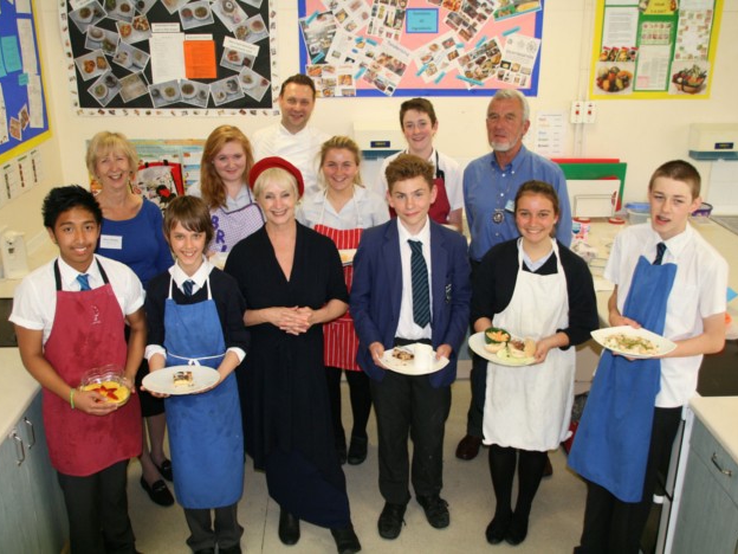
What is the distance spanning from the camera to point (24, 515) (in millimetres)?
2430

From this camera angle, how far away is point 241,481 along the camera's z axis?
2.70 metres

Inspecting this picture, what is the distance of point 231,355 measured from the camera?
8.21 feet

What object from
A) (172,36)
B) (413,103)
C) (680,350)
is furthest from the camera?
(172,36)

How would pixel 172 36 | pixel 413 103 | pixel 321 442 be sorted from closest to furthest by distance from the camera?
pixel 321 442 → pixel 413 103 → pixel 172 36

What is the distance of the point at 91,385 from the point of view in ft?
7.82

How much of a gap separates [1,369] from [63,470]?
1.57 ft

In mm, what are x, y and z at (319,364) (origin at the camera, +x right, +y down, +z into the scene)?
(-191, 338, 2746)

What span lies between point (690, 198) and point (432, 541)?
1693 mm

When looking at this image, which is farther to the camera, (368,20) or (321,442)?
(368,20)

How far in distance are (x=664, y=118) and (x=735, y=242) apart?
0.90 meters

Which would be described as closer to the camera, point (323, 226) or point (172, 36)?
point (323, 226)

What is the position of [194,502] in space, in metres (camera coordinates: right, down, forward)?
(-0.65, 0.84, 2.62)

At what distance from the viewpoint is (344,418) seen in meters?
3.92

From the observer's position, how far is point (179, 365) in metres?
2.52

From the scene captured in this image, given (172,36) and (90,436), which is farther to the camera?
(172,36)

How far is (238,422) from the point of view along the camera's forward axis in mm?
2636

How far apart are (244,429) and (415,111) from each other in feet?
5.37

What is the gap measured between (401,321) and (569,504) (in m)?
1.23

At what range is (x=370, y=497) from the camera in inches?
128

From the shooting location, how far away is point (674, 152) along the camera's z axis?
4.49 meters

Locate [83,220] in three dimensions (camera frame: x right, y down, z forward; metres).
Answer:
(-0.94, -0.19, 2.32)

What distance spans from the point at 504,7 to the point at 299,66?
4.16 ft
